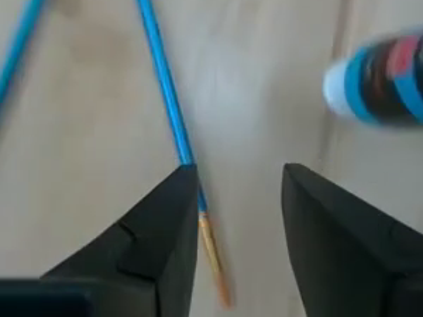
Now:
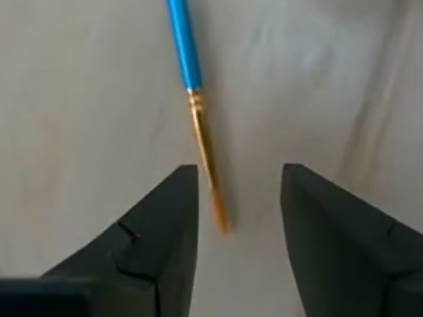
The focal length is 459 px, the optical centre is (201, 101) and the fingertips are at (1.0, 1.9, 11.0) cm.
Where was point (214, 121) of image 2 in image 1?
[216, 230]
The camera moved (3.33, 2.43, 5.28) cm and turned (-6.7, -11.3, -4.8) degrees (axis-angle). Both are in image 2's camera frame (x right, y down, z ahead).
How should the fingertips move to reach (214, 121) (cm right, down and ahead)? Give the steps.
In image 1: (216, 230)
Lens distortion: small
With the camera's turn undone = (216, 230) rotated by (6.7, 11.3, 4.8) degrees = (298, 181)
Disparity in x = 298 - 214 = 84 px
Pixels from centre = 298 - 201 = 97 px
Depth = (focal length × move right - pixels from centre × move ahead) / disparity = (459 × 3.33 - 97 × 5.28) / 84 = (1528.47 - 512.16) / 84 = 1016.31 / 84 = 12.1 cm
Right of the camera = (x - centre x) × depth / focal length = (214 - 201) × 12.1 / 459 = 0.3 cm
Down from the camera = (y - centre y) × depth / focal length = (121 - 101) × 12.1 / 459 = 0.5 cm
From the fingertips = (right, down, depth) - fingertips = (0.3, 0.5, 12.1) - (1.0, 1.9, 11.0) = (-0.7, -1.4, 1.1) cm
If I closed now, would that point be between the fingertips? no
